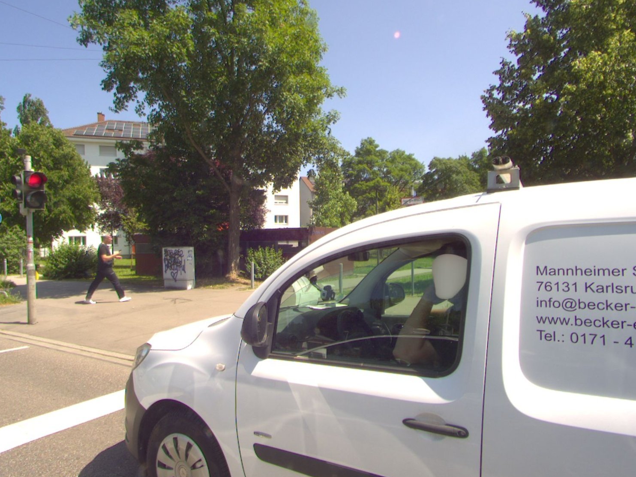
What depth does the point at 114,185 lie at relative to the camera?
35.7 meters

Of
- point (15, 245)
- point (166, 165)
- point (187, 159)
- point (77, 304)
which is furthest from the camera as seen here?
point (15, 245)

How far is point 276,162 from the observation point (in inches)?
631

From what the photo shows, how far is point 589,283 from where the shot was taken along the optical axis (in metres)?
1.50

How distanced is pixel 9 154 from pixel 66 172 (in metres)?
5.82

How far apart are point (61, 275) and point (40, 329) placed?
12.7m

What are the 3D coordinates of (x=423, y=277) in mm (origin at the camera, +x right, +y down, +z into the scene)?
(433, 156, 1796)

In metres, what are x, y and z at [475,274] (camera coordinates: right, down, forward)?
(0.62, 0.14, 1.73)

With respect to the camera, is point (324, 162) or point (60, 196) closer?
point (324, 162)

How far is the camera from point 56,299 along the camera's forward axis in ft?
37.1

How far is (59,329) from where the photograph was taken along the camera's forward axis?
24.6 ft

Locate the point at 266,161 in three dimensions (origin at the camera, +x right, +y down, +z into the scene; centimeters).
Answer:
(-195, -273, 1558)

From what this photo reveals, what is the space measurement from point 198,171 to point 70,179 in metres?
18.9

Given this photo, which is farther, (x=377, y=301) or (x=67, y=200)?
(x=67, y=200)

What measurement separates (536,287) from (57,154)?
32.7 m

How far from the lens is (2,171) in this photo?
29.9 m

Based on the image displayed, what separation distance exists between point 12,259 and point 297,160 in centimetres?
1989

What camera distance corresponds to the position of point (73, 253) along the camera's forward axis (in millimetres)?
18778

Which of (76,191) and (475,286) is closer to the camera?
(475,286)

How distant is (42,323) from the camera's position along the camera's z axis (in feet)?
26.8

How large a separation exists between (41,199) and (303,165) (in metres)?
10.9

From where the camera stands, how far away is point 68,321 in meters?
8.27

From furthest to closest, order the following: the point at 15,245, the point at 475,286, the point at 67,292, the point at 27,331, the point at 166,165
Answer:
1. the point at 15,245
2. the point at 166,165
3. the point at 67,292
4. the point at 27,331
5. the point at 475,286
